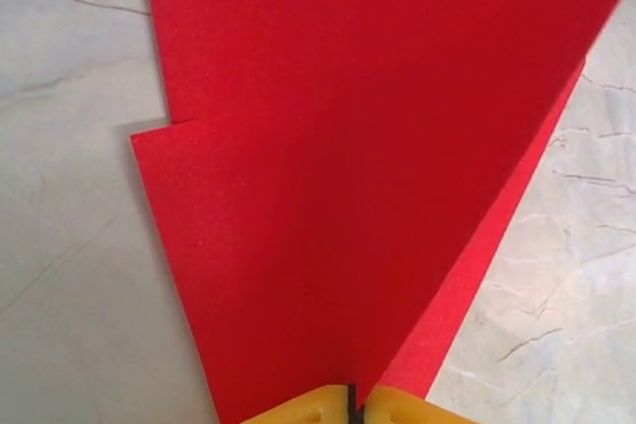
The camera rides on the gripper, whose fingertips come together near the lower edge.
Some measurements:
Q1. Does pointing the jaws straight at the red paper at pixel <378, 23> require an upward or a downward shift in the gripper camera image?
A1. up

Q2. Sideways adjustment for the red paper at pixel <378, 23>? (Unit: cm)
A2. 0.4 cm right

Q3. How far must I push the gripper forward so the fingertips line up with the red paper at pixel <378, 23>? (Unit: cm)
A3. 4.0 cm

